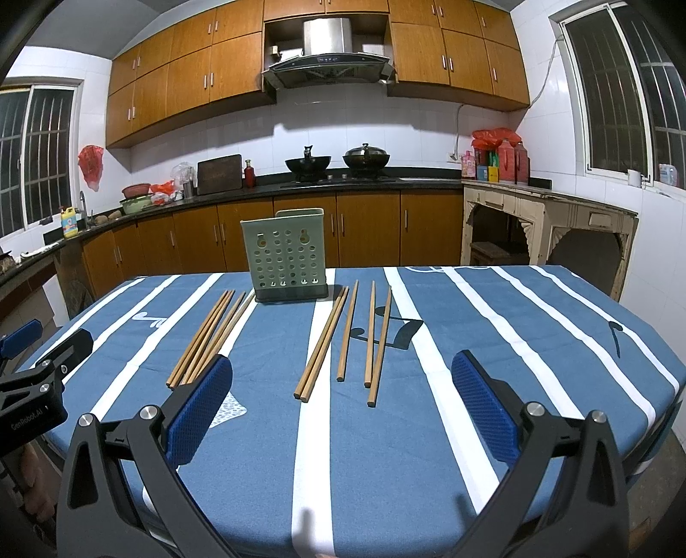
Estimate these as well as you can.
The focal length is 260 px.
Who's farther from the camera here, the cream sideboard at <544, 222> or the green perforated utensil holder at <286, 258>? cream sideboard
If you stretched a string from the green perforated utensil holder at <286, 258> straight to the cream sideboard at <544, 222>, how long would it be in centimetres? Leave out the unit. 88.4
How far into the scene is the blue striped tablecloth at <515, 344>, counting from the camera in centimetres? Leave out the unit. 29.5
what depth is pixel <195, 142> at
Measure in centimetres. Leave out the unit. 185.3
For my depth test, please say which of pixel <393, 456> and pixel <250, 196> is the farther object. pixel <250, 196>
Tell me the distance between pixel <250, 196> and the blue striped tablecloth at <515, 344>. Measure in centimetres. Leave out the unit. 156.6
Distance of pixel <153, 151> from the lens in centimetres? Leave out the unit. 185.2
